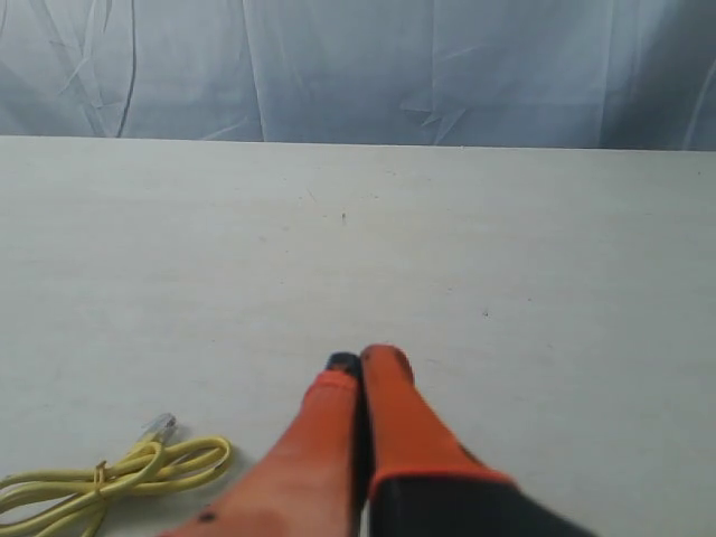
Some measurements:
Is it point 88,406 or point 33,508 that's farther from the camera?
point 88,406
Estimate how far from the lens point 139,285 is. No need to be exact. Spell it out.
forty-five centimetres
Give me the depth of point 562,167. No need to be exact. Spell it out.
sixty-one centimetres
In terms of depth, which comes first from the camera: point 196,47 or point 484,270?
point 484,270
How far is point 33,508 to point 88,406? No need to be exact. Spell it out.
seven centimetres
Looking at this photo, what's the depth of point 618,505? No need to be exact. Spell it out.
twenty-eight centimetres
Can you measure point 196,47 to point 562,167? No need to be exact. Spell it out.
fifty-one centimetres
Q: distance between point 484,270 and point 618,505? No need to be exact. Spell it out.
twenty centimetres
